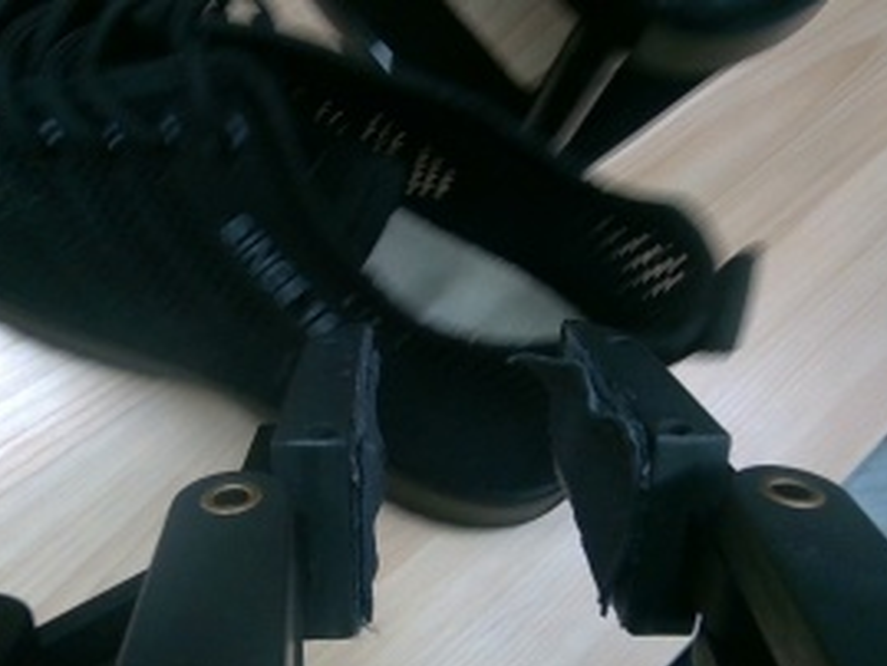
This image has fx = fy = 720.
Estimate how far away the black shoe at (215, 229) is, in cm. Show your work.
True size: about 10.1 cm
Edge pixels: (151, 368), (300, 45)
Size in the image = sqrt((300 - 151)^2 + (368 - 45)^2) = 356 px
Depth = focal length * true size / size in the image = 720 * 10.1 / 356 = 20.4 cm
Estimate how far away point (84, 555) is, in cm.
21.6
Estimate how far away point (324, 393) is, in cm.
9.2
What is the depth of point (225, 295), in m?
0.197
